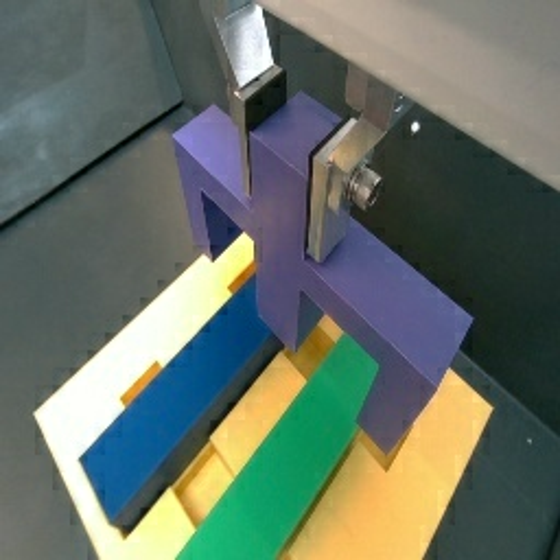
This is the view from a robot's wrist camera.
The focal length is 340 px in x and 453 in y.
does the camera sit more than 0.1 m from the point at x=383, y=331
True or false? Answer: True.
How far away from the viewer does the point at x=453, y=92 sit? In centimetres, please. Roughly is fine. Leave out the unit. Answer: 7
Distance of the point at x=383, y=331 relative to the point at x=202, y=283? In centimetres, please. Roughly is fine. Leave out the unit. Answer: 19
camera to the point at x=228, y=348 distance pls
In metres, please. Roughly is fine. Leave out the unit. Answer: 0.23
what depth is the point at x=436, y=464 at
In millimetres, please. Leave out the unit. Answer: 224
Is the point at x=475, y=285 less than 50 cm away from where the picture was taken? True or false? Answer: True.
